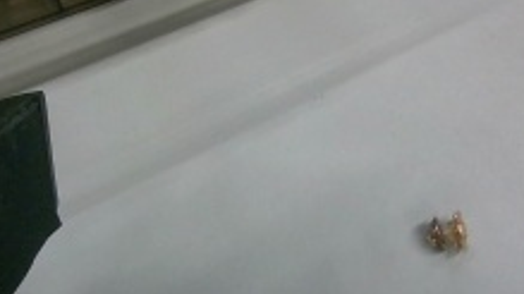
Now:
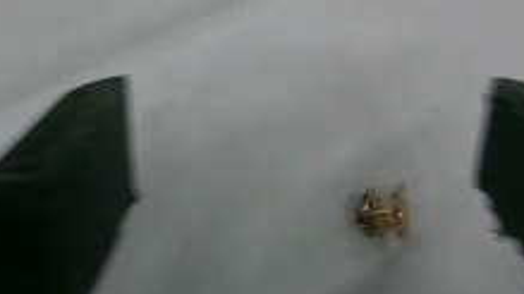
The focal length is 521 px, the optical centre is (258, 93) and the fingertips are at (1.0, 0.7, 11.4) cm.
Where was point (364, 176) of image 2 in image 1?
[427, 210]
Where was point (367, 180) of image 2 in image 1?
[430, 213]
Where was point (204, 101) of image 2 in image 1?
[305, 163]
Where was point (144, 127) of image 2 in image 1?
[262, 183]
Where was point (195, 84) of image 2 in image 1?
[297, 151]
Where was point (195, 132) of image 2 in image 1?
[302, 184]
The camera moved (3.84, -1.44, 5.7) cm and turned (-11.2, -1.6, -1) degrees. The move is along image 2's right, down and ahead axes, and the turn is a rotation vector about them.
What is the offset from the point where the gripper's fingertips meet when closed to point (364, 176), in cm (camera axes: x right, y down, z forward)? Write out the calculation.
In image 1: (427, 210)
Lens distortion: small
With the camera's turn undone = (427, 210) rotated by (11.2, 1.6, 1) degrees = (438, 110)
Shift in x = 438 - 364 = 74 px
Pixels from centre = 438 - 258 = 180 px
Depth = (focal length × move right - pixels from centre × move ahead) / shift = (521 × 3.84 - 180 × 5.7) / 74 = (2000.64 - 1026) / 74 = 974.64 / 74 = 13.2 cm
Right of the camera = (x - centre x) × depth / focal length = (364 - 258) × 13.2 / 521 = 2.7 cm
Down from the camera = (y - centre y) × depth / focal length = (176 - 93) × 13.2 / 521 = 2.1 cm
Offset = (right, down, depth) - fingertips = (2.7, 2.1, 13.2) - (1.0, 0.7, 11.4) = (1.7, 1.4, 1.8) cm
Between the fingers? maybe
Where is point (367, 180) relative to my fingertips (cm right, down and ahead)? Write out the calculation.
In image 1: (430, 213)
Lens distortion: small
With the camera's turn undone = (430, 213) rotated by (11.2, 1.6, 1) degrees = (440, 113)
Shift in x = 440 - 367 = 73 px
Pixels from centre = 440 - 258 = 182 px
Depth = (focal length × move right - pixels from centre × move ahead) / shift = (521 × 3.84 - 182 × 5.7) / 73 = (2000.64 - 1037.4) / 73 = 963.24 / 73 = 13.2 cm
Right of the camera = (x - centre x) × depth / focal length = (367 - 258) × 13.2 / 521 = 2.8 cm
Down from the camera = (y - centre y) × depth / focal length = (180 - 93) × 13.2 / 521 = 2.2 cm
Offset = (right, down, depth) - fingertips = (2.8, 2.2, 13.2) - (1.0, 0.7, 11.4) = (1.8, 1.5, 1.8) cm
Between the fingers? no
